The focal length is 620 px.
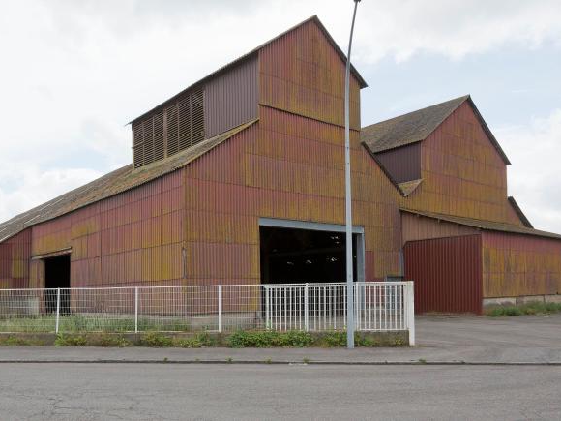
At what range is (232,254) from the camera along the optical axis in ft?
76.0

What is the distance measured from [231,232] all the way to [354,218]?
6972 mm

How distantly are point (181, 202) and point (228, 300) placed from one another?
5654 mm

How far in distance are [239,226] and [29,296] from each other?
8.19 meters

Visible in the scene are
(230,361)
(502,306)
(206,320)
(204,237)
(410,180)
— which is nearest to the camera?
(230,361)

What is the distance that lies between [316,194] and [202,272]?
676 cm

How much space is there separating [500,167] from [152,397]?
3694cm

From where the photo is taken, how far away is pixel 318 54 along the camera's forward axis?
89.0 ft

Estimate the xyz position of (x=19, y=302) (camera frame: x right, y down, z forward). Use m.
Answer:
(-7.77, 2.74, 18.24)

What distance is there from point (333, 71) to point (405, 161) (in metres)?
10.7

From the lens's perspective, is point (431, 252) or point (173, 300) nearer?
point (173, 300)

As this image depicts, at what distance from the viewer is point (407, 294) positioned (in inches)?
639

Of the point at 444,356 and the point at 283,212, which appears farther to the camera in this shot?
the point at 283,212

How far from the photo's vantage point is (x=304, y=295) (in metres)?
16.7

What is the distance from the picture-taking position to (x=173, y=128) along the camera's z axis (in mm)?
30641

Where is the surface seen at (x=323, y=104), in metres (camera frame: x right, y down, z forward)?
(1.87, -4.64, 27.17)

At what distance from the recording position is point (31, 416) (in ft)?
26.3

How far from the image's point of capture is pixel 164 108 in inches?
1242

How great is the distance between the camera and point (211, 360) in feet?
46.3

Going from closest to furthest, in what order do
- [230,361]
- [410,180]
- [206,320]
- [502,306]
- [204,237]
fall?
[230,361], [206,320], [204,237], [502,306], [410,180]

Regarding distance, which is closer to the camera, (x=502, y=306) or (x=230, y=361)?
(x=230, y=361)

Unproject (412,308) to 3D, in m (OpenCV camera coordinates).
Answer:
(3.45, 2.56, 16.42)

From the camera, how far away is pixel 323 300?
16700 mm
